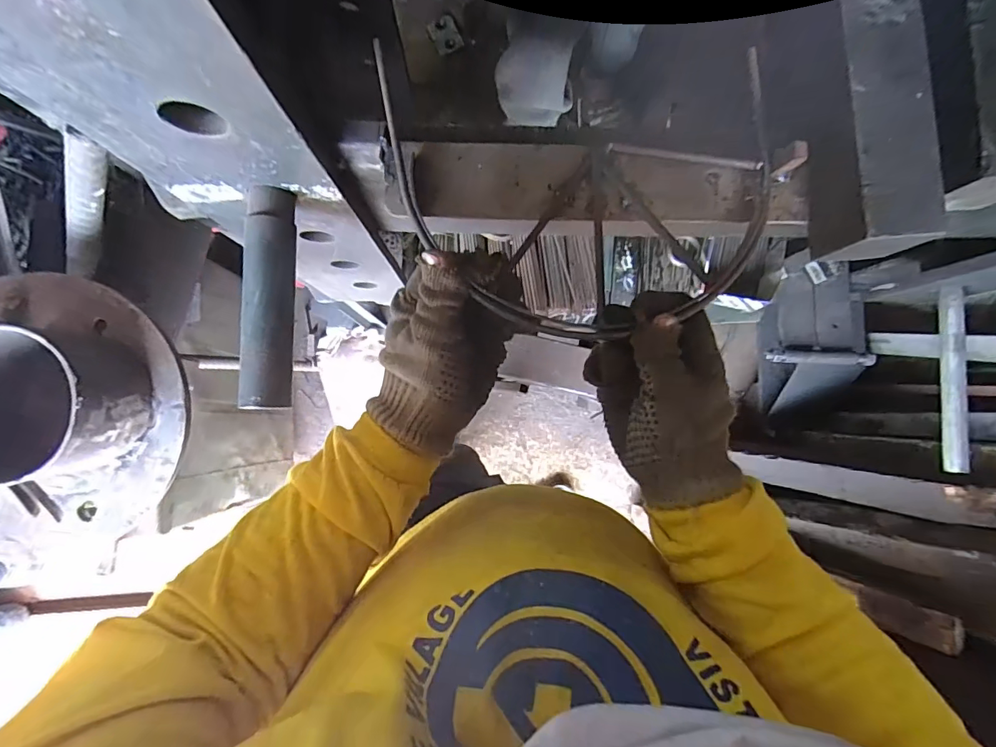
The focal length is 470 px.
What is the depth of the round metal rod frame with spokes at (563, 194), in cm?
30.1
